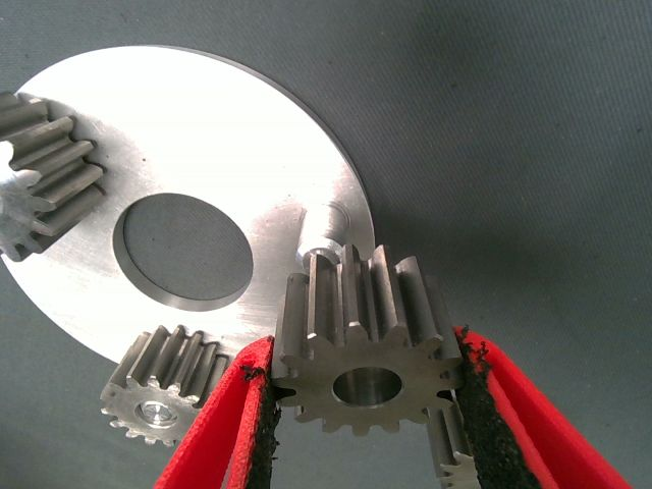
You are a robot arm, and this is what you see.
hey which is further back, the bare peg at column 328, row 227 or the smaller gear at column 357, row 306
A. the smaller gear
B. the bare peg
B.
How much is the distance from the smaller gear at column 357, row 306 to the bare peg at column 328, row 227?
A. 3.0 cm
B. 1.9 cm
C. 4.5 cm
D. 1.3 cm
C.
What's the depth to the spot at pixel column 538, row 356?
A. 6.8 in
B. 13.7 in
A.
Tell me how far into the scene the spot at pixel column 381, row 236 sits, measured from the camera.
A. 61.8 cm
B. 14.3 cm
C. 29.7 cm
B.
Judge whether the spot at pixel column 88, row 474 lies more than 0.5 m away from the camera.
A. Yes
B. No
B.
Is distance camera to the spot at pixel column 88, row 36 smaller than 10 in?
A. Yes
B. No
A.
